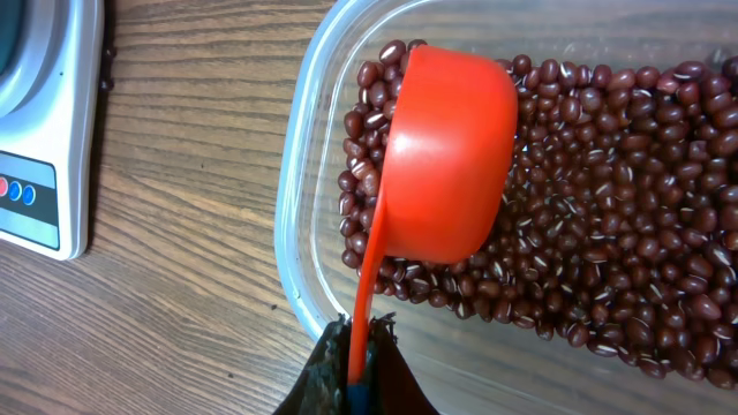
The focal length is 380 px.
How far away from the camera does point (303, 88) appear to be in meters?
0.102

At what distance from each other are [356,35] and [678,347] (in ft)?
0.426

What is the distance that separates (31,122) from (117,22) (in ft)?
0.261

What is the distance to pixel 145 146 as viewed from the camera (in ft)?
0.736

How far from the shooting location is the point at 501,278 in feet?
0.423

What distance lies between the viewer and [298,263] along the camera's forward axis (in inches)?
4.18

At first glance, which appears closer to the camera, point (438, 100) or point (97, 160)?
point (438, 100)

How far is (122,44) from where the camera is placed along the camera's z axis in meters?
0.228

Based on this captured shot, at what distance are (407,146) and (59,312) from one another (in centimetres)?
29.1

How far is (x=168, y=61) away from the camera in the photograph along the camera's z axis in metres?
0.216

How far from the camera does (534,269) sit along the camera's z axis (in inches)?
5.15

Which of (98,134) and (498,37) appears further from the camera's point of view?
(98,134)

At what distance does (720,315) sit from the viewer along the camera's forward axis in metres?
0.106

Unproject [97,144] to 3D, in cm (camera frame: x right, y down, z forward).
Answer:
(-17.2, -3.9, 23.8)

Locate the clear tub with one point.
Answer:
[302,173]

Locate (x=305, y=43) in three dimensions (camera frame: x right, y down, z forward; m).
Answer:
(-0.030, -0.081, 0.185)

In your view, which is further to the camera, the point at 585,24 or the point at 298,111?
the point at 585,24

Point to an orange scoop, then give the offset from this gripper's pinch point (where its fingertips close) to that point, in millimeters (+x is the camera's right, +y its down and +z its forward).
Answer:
(444, 161), offset (20, -46, -2)

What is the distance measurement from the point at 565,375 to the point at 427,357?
0.056 m
